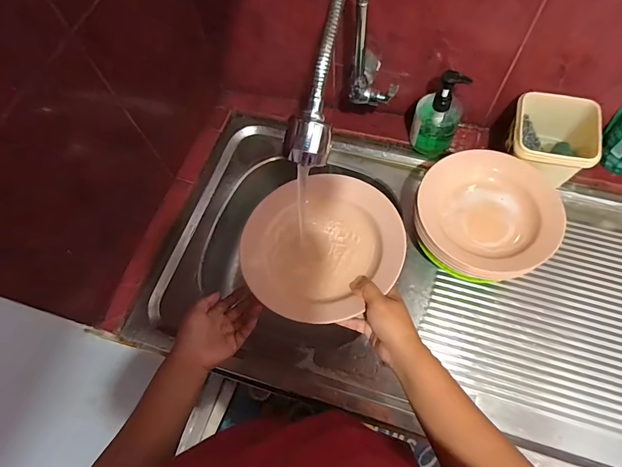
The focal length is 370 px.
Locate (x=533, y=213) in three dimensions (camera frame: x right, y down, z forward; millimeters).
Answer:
(351, -31, 564)

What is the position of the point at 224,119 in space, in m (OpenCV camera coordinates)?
(-0.176, -0.232, 0.768)

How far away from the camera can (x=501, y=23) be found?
1.770 ft

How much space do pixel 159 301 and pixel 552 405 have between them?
0.649 m

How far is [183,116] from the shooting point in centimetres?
70.6

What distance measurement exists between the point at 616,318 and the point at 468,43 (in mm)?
505

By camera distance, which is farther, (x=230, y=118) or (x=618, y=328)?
(x=230, y=118)

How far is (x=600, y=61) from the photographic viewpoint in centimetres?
54.5

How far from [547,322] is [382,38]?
1.761 ft

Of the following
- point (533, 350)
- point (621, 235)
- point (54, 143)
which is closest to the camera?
point (54, 143)

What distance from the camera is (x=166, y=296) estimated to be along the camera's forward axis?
2.102 feet

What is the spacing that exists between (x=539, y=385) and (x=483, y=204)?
0.295 m

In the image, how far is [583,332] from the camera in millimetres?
566

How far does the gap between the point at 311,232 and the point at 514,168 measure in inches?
14.07

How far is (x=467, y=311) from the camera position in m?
0.585

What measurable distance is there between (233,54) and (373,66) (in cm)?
27.2

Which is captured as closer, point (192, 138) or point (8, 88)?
point (8, 88)

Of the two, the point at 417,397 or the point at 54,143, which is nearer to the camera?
the point at 417,397

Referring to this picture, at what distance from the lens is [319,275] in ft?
1.647

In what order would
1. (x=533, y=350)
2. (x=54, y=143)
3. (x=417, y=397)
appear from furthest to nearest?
1. (x=533, y=350)
2. (x=54, y=143)
3. (x=417, y=397)

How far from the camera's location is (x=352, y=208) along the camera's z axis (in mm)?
532

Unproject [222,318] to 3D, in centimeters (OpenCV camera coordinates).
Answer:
(-12.3, 11.9, 51.3)

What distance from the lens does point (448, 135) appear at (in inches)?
26.50
